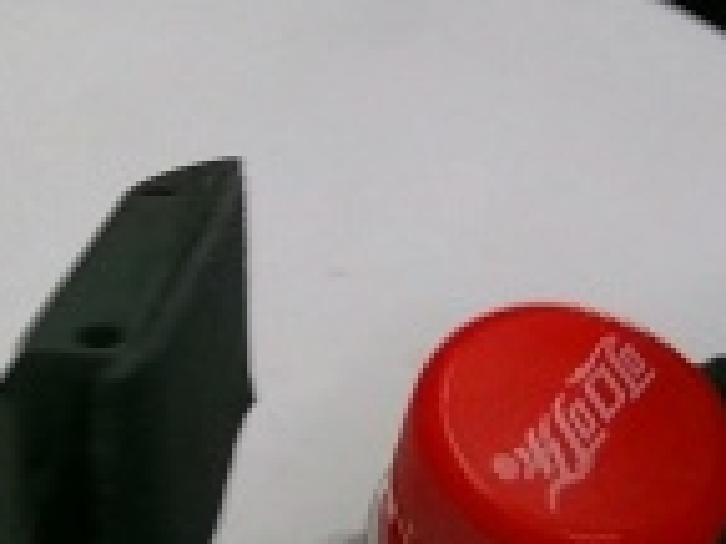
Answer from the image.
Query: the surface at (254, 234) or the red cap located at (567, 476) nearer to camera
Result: red cap located at (567, 476)
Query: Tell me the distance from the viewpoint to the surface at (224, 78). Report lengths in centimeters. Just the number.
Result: 43.8
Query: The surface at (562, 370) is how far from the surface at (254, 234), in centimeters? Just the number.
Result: 27.0
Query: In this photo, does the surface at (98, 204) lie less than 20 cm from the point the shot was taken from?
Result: No
